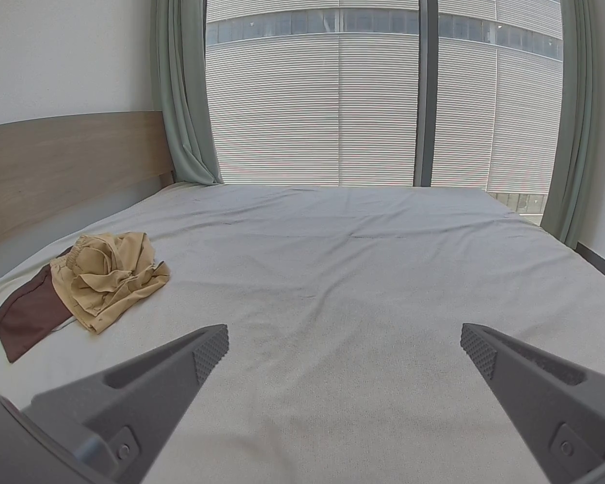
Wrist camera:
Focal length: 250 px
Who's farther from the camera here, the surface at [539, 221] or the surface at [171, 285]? Farther: the surface at [539, 221]
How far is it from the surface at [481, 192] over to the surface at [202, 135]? Straight line: 1.69 m.
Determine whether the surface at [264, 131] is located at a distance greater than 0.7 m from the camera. yep
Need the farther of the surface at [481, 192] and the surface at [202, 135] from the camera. I think the surface at [202, 135].
